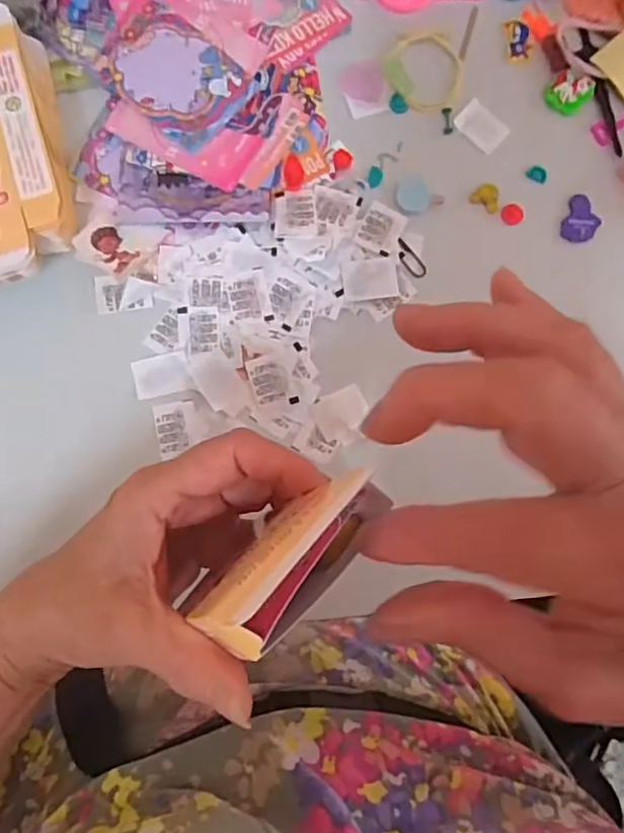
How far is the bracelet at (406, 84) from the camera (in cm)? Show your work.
Opposite edges: (382, 69), (464, 69)
Real size: about 5.1 cm
Size in the image = 464 - 382 = 82 px
Focal length: about 590 px
Depth = focal length * real size / size in the image = 590 * 5.1 / 82 = 36.7 cm
